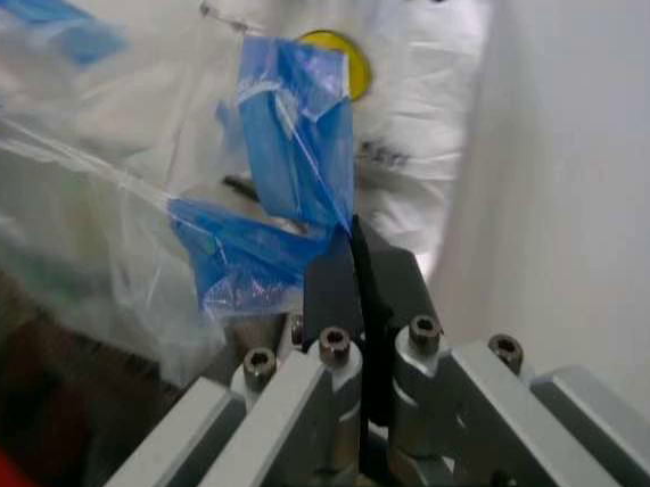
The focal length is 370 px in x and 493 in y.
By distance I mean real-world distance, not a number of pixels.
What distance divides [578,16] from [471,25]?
112 mm

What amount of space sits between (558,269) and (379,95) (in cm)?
23.3

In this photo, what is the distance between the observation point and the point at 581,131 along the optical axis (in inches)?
14.76

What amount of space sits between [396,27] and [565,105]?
0.180m

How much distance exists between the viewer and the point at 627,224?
0.370 meters

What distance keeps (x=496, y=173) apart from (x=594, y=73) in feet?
0.363

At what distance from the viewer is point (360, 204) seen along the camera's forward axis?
1.344 ft

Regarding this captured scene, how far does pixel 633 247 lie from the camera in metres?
0.370

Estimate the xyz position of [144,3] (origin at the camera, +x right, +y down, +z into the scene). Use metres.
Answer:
(-0.280, -0.278, 0.555)

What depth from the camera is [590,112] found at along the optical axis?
370 millimetres

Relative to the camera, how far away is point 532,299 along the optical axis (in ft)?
1.331

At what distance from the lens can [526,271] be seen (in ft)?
1.328

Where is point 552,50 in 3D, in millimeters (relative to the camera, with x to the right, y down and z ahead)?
(230, -146, 376)

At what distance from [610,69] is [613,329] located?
0.193 metres

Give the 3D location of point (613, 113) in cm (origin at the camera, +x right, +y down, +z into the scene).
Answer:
(28.0, -9.5, 36.4)

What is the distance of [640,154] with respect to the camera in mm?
361

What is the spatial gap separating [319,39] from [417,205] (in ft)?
0.600

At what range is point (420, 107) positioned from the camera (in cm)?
37.6
